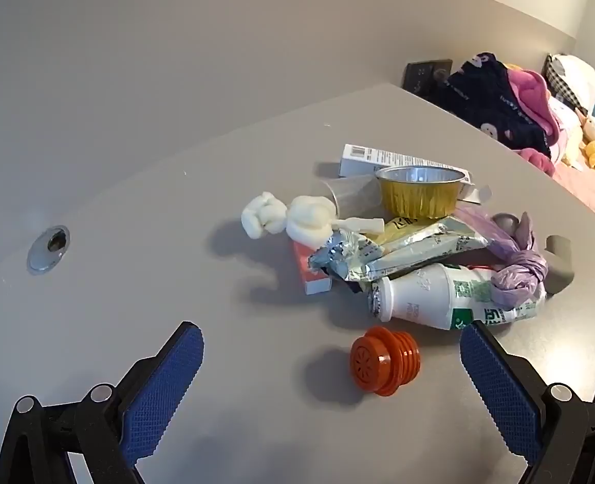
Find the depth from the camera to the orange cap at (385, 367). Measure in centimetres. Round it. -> It's about 17 cm away.
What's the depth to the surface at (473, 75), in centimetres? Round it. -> That's 50 cm.
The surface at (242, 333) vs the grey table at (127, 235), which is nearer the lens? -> The surface at (242, 333) is closer to the camera.
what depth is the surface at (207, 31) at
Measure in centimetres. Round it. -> I'd estimate 27 cm.
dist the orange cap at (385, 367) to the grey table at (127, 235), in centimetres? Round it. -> Roughly 25 cm.
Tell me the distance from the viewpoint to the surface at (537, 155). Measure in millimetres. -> I'd say 427 mm.
